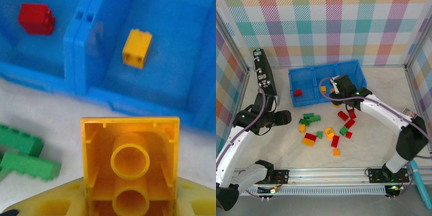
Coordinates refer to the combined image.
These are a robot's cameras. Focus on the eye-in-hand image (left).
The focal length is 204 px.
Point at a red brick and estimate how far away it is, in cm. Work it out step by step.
Pixel: (36, 18)
Edge pixels: (36, 34), (37, 3)
Size in pixels = sqrt((37 - 36)^2 + (34 - 3)^2) = 31 px
True size: about 4.5 cm
Depth = focal length * true size / size in pixels = 204 * 4.5 / 31 = 29.6 cm
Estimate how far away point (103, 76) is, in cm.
29.4
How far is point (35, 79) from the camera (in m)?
0.247
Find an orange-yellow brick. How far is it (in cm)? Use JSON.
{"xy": [130, 157], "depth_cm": 8.6}
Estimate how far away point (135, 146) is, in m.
0.074
